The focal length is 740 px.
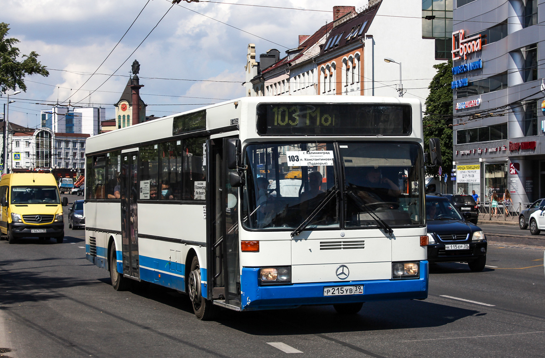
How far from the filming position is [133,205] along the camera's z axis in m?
12.4

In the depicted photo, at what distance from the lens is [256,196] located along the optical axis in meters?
8.21

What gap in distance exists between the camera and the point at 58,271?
56.7ft

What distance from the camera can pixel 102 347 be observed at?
7.90 meters

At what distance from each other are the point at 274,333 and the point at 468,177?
43.3m

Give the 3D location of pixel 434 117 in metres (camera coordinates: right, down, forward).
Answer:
(13.69, -5.18, 62.22)

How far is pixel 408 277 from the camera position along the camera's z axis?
28.0 ft

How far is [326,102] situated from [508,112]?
42.2m

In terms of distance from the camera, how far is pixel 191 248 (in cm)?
990

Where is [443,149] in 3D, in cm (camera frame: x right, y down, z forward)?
(1497, -262, 6425)

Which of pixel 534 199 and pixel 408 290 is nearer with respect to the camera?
pixel 408 290

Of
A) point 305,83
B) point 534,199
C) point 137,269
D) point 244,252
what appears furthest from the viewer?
point 305,83

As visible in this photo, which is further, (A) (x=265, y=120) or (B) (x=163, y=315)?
(B) (x=163, y=315)

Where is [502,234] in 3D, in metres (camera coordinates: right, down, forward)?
(9.06, 2.20, 28.98)

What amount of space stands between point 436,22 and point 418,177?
199 feet

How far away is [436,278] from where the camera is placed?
48.1 ft

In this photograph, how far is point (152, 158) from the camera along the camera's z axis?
11.6 m

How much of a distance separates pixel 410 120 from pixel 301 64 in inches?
2642

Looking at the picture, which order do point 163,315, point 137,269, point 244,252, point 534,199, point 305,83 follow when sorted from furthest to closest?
point 305,83 → point 534,199 → point 137,269 → point 163,315 → point 244,252

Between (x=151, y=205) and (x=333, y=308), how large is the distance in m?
3.24

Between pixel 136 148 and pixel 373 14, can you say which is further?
pixel 373 14

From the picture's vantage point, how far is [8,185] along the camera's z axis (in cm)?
2927

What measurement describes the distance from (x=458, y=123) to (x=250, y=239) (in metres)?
49.9
